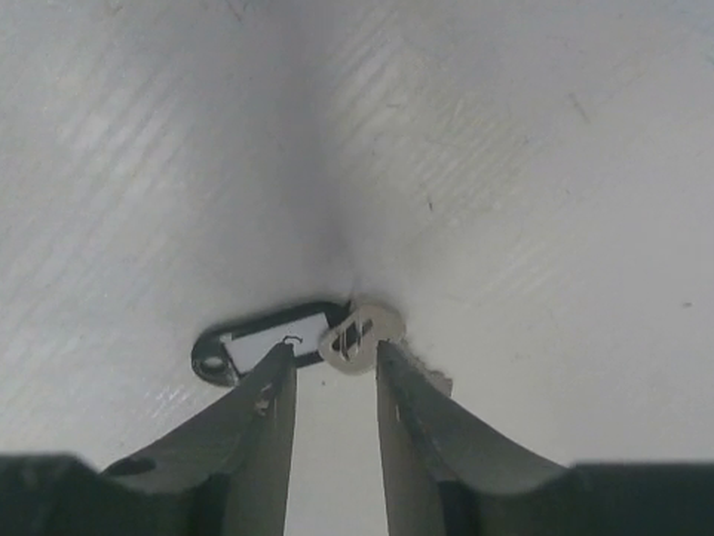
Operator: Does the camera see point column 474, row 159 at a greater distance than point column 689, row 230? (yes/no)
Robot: No.
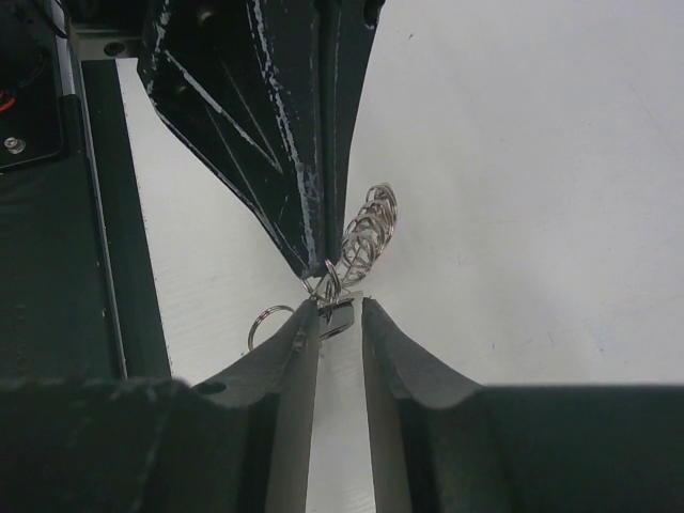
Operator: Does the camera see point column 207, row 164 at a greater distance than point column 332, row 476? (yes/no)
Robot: No.
